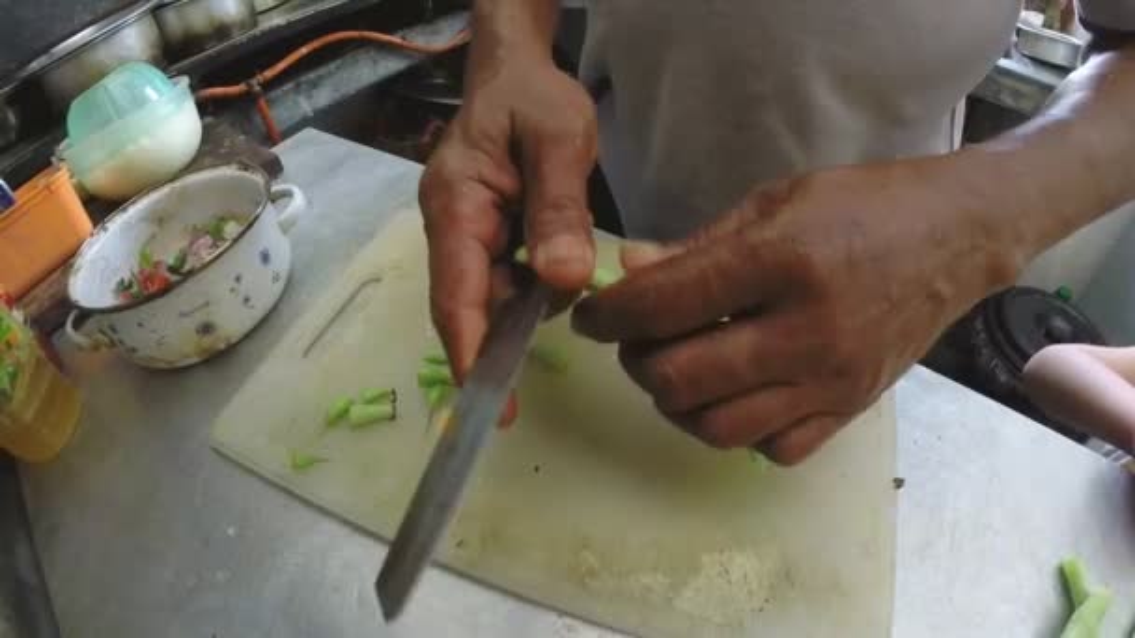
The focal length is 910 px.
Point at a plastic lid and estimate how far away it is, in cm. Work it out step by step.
Location: (116, 97)
Opposite edges: (68, 125), (163, 73)
Apparent span = √((163 - 68)² + (125 - 73)²) = 108 px
Actual span ≈ 9.7 cm
Depth = focal length · actual span / apparent span = 910 · 9.7 / 108 = 81.7 cm
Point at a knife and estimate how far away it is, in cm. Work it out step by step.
Location: (462, 444)
Opposite edges: (383, 616), (536, 280)
Apparent span = √((536 - 383)² + (616 - 280)²) = 369 px
Actual span ≈ 18.1 cm
Depth = focal length · actual span / apparent span = 910 · 18.1 / 369 = 44.6 cm
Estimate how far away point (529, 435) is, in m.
0.60
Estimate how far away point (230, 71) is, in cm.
100.6
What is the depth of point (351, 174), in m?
0.82
